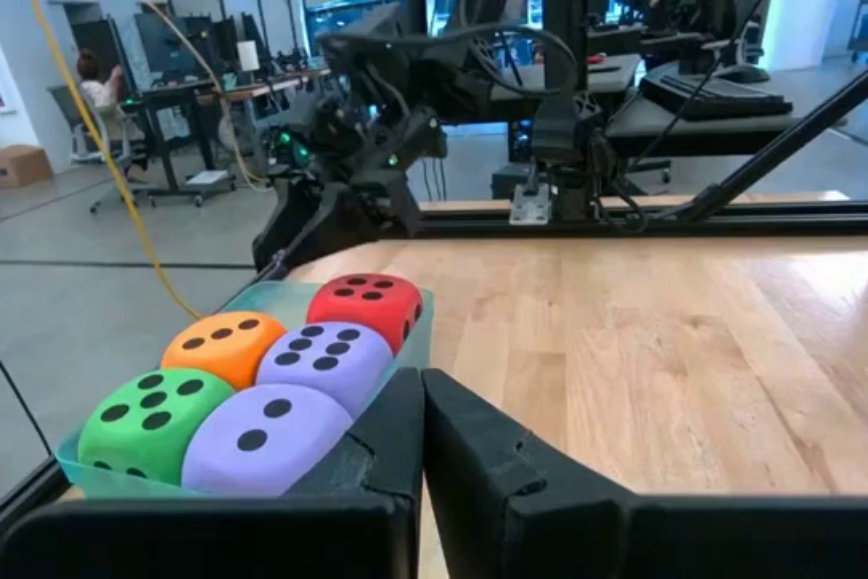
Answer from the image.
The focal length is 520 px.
Gripper needs to go left or right to reach the flat translucent green tray at pixel (77, 470)? Use a full sentence. In the photo, the flat translucent green tray at pixel (77, 470) is found to the left of the gripper.
For the tool to point directly at the flat translucent green tray at pixel (77, 470), does it move up or down in the camera picture? Use a full sentence. To point right at the flat translucent green tray at pixel (77, 470), the image-frame shift for the gripper is down.
How far forward along the gripper's pointing direction does the flat translucent green tray at pixel (77, 470) sit relative to the gripper's fingertips? Use a full sentence. The forward offset of the flat translucent green tray at pixel (77, 470) from the gripper's fingertips along the gripper's axis is 15.6 cm.
